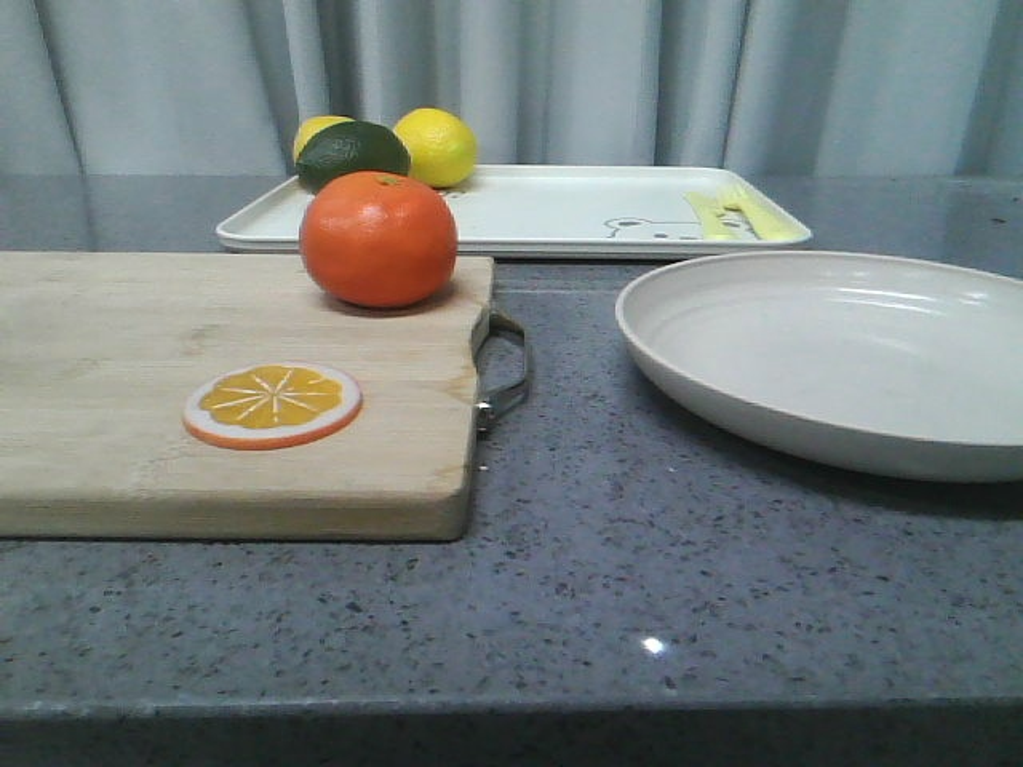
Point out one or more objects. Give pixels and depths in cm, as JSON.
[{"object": "beige round plate", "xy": [945, 341], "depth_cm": 35.4}, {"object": "grey curtain", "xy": [763, 90], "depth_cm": 73.5}]
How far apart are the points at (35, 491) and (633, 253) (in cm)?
34.4
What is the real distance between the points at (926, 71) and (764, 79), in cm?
16.0
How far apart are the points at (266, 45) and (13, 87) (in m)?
0.228
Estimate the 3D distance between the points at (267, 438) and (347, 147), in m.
0.382
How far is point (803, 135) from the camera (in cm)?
80.0
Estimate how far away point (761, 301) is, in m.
0.391
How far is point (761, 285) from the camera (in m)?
0.396
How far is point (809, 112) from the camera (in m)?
0.793
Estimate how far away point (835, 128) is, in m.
0.803
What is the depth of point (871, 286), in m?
0.388
